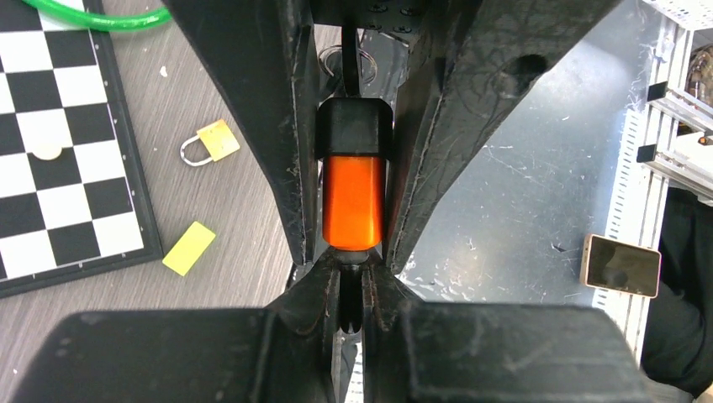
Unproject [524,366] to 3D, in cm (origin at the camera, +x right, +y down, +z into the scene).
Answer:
(1.4, 1.4, 3.1)

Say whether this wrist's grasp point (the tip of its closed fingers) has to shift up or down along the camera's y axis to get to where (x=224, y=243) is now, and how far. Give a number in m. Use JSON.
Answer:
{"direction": "down", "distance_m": 0.026}

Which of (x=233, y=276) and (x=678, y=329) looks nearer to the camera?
(x=233, y=276)

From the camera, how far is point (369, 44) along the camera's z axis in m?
0.46

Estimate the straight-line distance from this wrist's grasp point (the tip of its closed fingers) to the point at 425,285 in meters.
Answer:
0.34

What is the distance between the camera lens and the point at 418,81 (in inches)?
3.12

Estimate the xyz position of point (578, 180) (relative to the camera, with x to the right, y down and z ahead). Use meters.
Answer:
(0.344, -0.034, 0.560)

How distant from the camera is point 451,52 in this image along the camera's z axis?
60mm

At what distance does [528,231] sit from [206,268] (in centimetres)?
43.2

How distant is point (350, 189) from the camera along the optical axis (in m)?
0.10

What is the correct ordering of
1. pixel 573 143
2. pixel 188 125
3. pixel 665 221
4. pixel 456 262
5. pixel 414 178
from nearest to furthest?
1. pixel 414 178
2. pixel 188 125
3. pixel 456 262
4. pixel 573 143
5. pixel 665 221

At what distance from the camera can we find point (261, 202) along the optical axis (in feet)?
1.34

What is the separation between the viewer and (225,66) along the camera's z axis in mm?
63

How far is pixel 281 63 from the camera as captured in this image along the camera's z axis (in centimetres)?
6.2

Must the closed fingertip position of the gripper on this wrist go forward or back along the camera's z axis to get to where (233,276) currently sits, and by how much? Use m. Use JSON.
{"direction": "forward", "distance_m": 0.246}

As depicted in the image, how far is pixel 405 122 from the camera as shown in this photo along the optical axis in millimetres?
91

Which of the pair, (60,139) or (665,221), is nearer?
(60,139)

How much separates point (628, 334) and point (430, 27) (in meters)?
0.70

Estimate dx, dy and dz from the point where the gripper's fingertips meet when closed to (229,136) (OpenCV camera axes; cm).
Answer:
(-13.3, -8.9, 23.9)

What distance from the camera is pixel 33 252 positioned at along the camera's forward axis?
1.052 ft

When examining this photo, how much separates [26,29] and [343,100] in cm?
39.1

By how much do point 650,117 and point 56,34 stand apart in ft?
2.75

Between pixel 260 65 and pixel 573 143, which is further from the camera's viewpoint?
pixel 573 143

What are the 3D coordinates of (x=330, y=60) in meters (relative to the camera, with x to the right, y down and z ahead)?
(-0.031, -0.170, 0.432)

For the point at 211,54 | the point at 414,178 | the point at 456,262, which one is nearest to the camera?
the point at 211,54

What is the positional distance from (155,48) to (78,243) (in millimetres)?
210

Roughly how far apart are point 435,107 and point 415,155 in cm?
1.4
